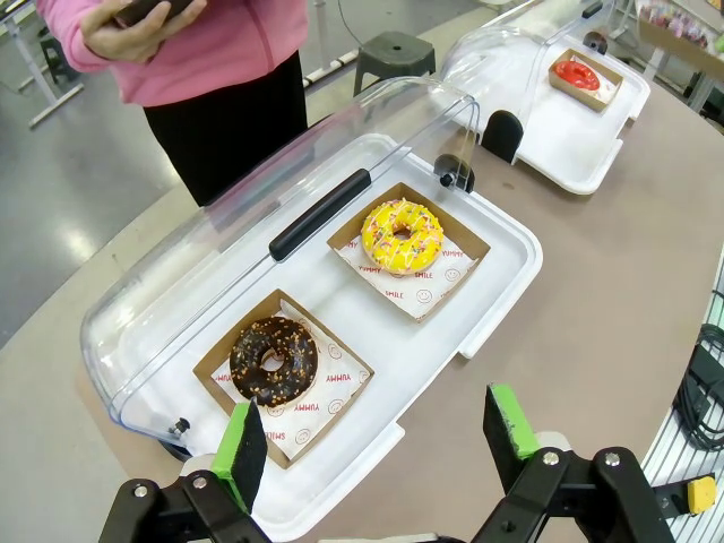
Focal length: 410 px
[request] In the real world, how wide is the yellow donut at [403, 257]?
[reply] 9.0 centimetres wide.
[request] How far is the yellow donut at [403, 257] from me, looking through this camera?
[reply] It's about 45.0 centimetres away.
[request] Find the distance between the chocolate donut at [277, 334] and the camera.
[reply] Somewhere near 40.9 centimetres.
